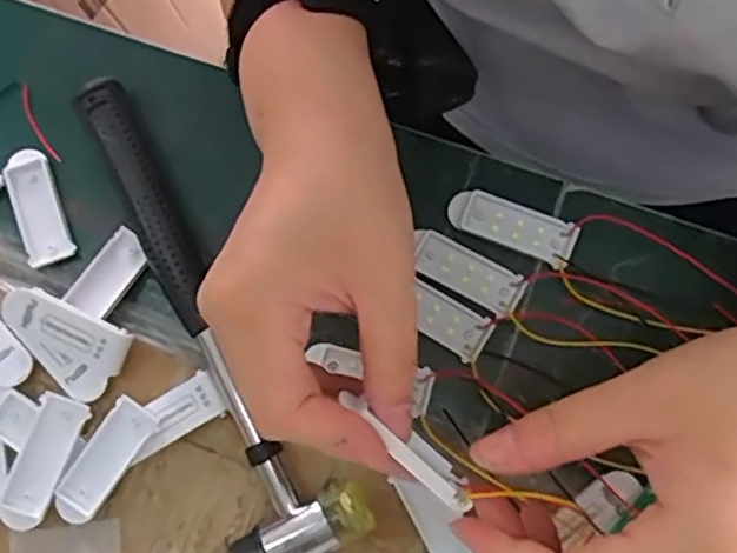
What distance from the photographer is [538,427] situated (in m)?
0.242

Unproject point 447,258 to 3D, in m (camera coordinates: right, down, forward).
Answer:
(0.037, -0.008, 0.342)

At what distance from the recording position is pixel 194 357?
338mm

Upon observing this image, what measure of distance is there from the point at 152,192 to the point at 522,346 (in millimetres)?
183

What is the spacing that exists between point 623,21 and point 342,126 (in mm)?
105

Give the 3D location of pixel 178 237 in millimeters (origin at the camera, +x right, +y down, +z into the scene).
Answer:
(-86, -18, 335)

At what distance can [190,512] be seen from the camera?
32.7 cm

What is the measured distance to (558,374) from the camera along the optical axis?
0.332 m

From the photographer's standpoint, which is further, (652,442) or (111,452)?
(111,452)

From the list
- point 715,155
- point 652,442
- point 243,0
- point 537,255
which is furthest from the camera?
point 715,155

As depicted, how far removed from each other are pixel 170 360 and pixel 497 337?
0.148 meters

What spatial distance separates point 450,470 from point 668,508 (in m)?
0.080

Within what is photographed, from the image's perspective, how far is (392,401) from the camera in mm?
255

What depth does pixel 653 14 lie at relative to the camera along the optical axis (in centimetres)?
24.9

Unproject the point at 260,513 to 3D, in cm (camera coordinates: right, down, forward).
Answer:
(-4.7, 10.4, 32.6)

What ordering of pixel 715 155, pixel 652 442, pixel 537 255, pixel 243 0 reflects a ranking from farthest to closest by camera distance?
pixel 715 155 > pixel 537 255 > pixel 243 0 > pixel 652 442

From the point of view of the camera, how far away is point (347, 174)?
257mm

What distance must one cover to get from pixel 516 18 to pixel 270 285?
172 millimetres

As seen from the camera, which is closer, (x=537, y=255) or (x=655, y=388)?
(x=655, y=388)

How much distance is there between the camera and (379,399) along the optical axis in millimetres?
253

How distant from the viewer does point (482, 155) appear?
34.8 cm

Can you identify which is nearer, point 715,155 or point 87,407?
point 87,407

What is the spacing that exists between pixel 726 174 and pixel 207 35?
0.765m
